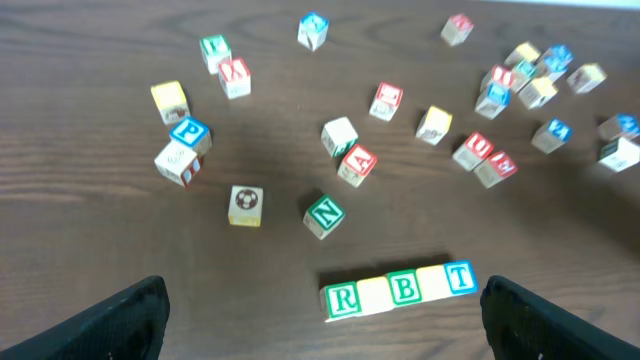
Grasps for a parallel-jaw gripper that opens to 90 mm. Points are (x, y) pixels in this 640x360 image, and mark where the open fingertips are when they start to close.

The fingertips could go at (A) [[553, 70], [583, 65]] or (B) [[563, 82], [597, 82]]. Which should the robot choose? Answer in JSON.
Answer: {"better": "B", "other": "misses"}

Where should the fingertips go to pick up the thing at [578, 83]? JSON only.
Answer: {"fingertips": [[566, 71], [594, 95]]}

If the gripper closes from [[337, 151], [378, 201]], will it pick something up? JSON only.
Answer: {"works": false, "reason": "blocked"}

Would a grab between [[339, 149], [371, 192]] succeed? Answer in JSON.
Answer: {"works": false, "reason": "blocked"}

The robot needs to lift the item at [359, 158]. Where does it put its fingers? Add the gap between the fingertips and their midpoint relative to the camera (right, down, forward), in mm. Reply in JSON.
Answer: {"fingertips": [[327, 181], [380, 158]], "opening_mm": 74, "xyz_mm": [38, -12, 375]}

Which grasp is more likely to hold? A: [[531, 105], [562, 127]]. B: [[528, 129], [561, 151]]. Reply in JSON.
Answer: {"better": "B", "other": "misses"}

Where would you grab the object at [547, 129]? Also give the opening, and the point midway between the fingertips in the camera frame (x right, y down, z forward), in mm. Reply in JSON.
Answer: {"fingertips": [[529, 128], [561, 151]], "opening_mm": 53, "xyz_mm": [313, -57, 452]}

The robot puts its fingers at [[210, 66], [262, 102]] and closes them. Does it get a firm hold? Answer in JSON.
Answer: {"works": false, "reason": "blocked"}

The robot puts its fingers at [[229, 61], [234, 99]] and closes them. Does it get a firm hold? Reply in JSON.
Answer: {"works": false, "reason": "blocked"}

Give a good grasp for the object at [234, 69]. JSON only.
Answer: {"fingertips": [[214, 90], [255, 78]]}

